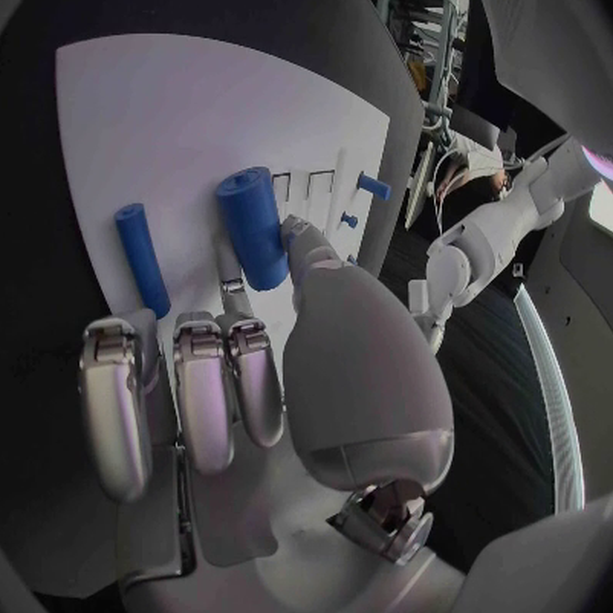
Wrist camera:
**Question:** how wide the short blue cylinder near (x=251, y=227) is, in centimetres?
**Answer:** I'd say 3.2 cm.

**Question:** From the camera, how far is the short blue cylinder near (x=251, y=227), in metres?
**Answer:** I'd estimate 0.116 m.

